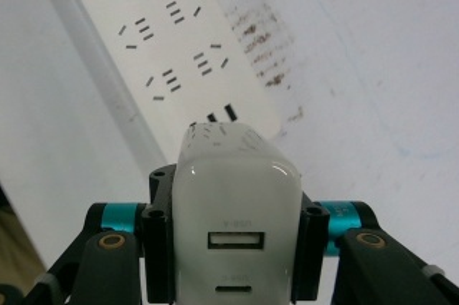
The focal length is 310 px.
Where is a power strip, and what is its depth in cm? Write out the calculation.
Pixel: (175, 53)
Edge pixels: (131, 93), (234, 35)
Span in the image = sqrt((234 - 131)**2 + (93 - 35)**2) = 118 px
True span ~ 8.4 cm
Distance = focal length * true span / span in the image = 310 * 8.4 / 118 = 22.1 cm
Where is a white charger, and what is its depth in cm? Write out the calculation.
Pixel: (237, 185)
Edge pixels: (174, 231), (296, 231)
Span in the image = 296 - 174 = 122 px
True span ~ 3.0 cm
Distance = focal length * true span / span in the image = 310 * 3.0 / 122 = 7.6 cm
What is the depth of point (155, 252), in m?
0.08
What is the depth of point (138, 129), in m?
0.25
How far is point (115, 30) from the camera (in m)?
0.22
